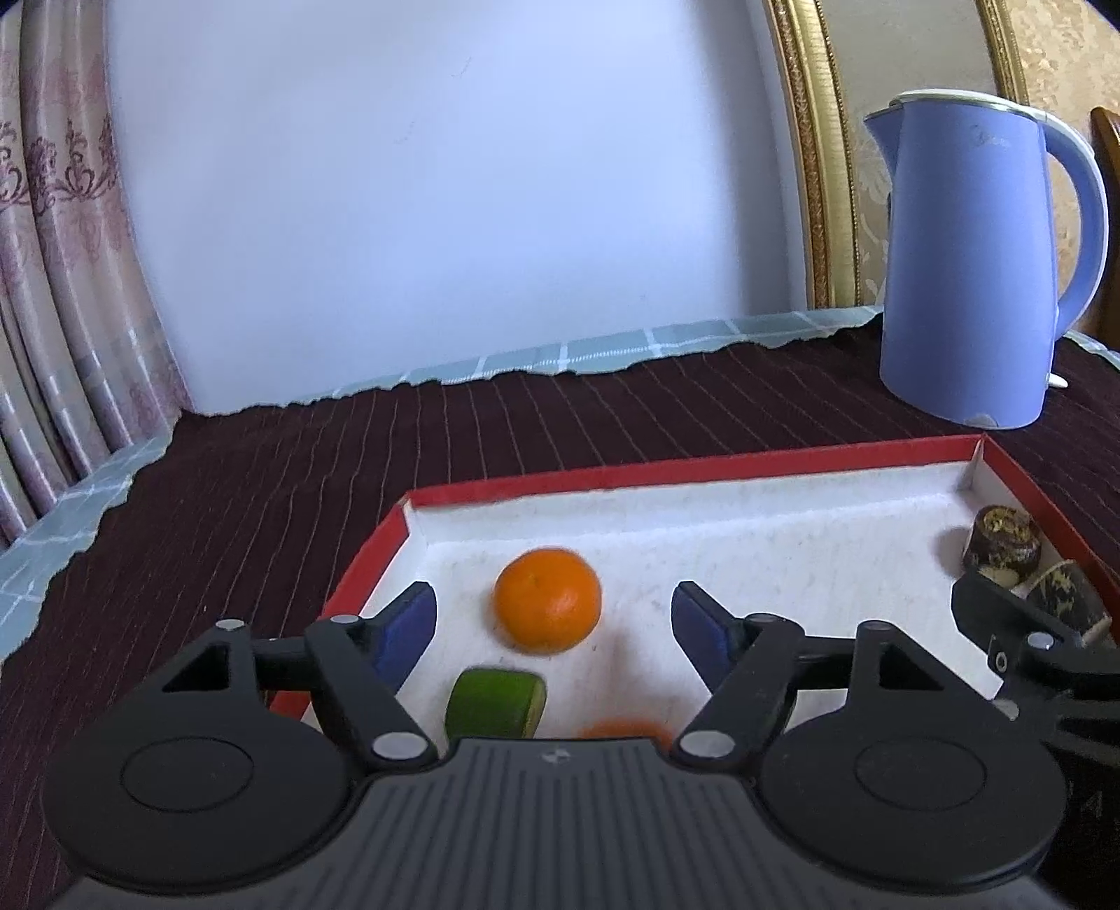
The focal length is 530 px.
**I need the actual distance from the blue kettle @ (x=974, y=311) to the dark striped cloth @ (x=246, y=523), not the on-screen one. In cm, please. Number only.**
53.8

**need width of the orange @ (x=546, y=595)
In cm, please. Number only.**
4.2

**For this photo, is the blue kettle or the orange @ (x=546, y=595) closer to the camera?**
orange

